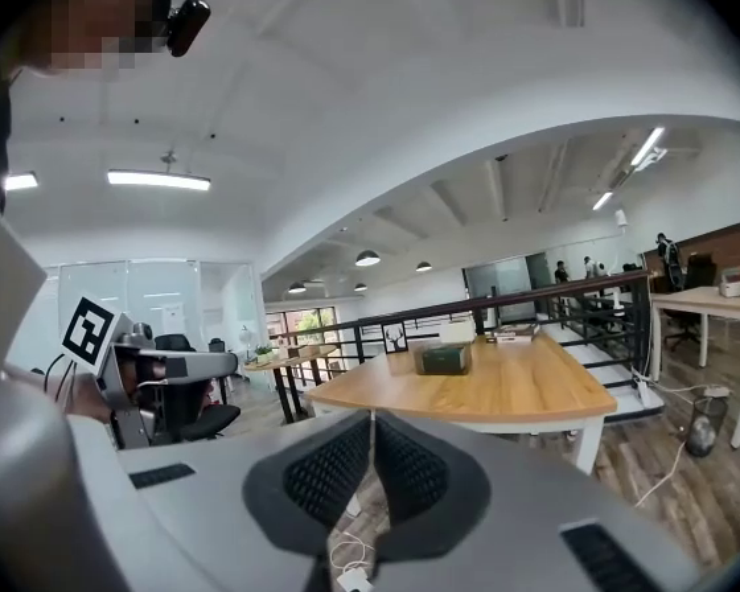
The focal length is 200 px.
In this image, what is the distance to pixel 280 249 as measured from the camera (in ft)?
10.154

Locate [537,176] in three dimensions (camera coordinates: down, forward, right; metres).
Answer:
(-2.745, 3.345, 3.692)

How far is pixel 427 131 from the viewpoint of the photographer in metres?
1.569

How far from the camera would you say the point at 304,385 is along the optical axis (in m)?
2.980

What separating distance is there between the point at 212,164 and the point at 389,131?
2.694 metres

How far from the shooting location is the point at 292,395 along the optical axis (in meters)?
2.163

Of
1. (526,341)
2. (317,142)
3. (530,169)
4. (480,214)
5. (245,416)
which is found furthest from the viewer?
(480,214)

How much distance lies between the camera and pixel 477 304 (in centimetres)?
140.5

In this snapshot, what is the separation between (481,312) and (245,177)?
3944mm

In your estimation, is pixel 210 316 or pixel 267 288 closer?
pixel 210 316

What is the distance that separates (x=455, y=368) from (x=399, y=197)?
1789mm

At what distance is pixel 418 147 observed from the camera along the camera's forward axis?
1632 mm

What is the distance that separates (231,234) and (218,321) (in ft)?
5.898

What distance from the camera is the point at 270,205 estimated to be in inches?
132.51

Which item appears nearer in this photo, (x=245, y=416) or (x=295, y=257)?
(x=245, y=416)

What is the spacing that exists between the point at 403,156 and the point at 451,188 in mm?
3242

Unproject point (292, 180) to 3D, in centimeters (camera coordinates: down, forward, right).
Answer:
(-188.3, 290.0, -123.7)

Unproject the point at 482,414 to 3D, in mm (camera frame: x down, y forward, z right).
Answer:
(279, 392, 272)

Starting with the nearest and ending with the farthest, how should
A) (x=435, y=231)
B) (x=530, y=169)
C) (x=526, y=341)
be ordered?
1. (x=526, y=341)
2. (x=530, y=169)
3. (x=435, y=231)

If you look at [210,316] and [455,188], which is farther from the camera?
[455,188]

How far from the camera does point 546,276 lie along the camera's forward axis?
452.1cm

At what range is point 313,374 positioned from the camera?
203.2 centimetres

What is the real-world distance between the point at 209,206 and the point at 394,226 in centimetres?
444.9
